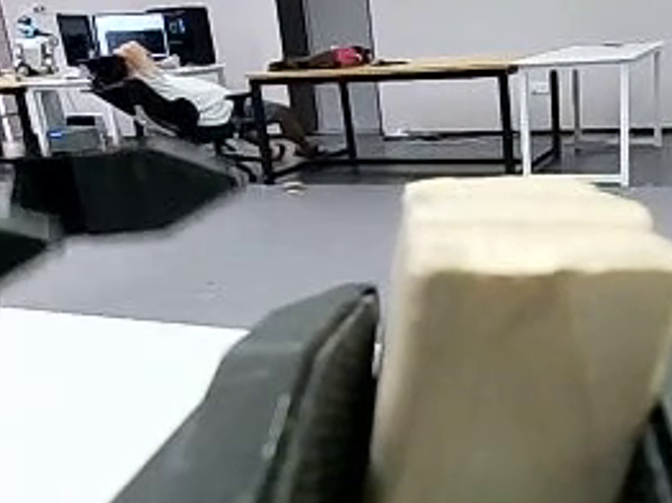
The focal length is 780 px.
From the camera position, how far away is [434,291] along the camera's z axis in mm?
65

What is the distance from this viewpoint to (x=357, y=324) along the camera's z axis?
84mm

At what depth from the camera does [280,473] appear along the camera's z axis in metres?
0.065

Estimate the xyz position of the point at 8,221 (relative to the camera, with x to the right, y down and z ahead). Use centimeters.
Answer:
(-8.3, -0.8, 22.8)

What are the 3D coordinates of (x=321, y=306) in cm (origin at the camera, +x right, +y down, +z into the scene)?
(-0.1, 0.6, 8.7)

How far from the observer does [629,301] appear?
0.062 metres

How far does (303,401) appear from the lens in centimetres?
7.1

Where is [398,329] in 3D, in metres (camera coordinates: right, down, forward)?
(0.006, 0.007, 0.069)

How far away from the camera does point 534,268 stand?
6.2 centimetres

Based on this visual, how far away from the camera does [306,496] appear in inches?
2.67

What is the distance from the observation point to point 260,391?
0.073 metres

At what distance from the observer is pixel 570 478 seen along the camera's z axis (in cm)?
6.9
